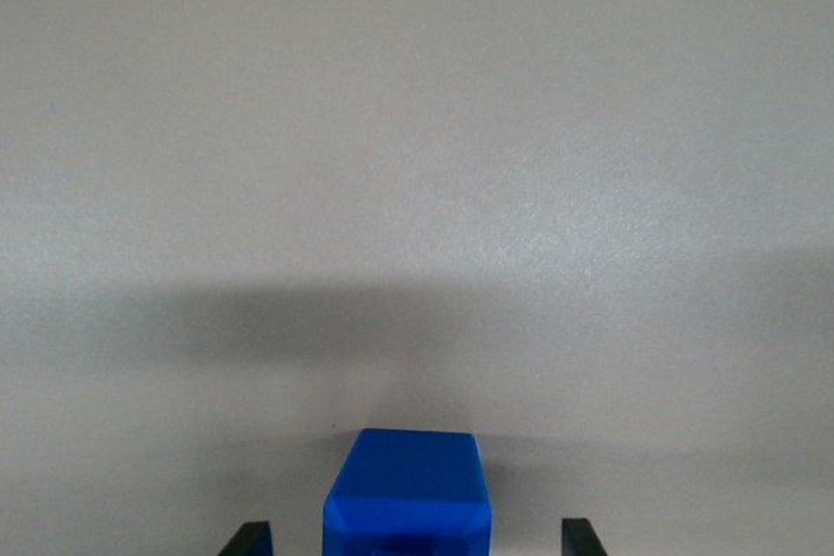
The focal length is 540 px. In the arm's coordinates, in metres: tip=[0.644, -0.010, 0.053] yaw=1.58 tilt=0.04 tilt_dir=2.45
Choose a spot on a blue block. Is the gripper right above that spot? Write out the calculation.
Blue block: pixel (407, 506)
Going straight down, the gripper lands at: (421, 520)
Error right in the image ≈ -0.003 m
Error up in the image ≈ 0.008 m
Image right, in the arm's axes = (cos(yaw), sin(yaw)) = (cos(1.58), sin(1.58)) = (-0.009, 1.000)
Image up, in the arm's axes = (-sin(yaw), cos(yaw)) = (-1.000, -0.009)
Move = error right · image right + error up · image up = -0.003 · (-0.009, 1.000) + 0.008 · (-1.000, -0.009) = (-0.008, -0.003) m
Goal = tip + move = (0.644, -0.010) + (-0.008, -0.003) = (0.636, -0.013) m
Distance to move = √((-0.008)² + (-0.003)²) = 0.009 m
Lined up (within 0.02 m)? 0.009 < 0.02, so yes
